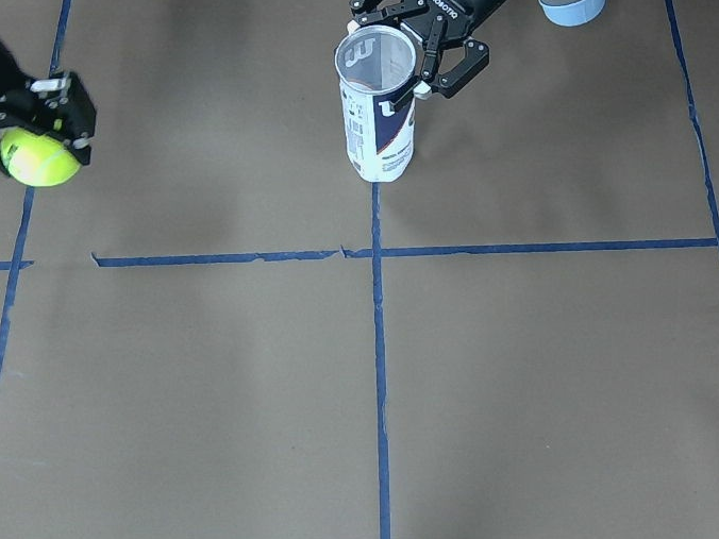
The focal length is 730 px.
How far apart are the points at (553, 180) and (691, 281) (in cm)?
19.4
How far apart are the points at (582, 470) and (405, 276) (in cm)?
27.1
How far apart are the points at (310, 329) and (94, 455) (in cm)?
24.2
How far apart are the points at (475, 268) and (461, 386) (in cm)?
13.0
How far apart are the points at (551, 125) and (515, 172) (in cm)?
8.2
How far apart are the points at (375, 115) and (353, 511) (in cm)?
39.1
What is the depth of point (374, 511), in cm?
72.4
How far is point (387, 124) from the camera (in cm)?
73.9
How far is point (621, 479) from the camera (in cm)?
75.0
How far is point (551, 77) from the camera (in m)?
0.935
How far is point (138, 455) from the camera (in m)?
0.738
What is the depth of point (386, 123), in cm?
73.9
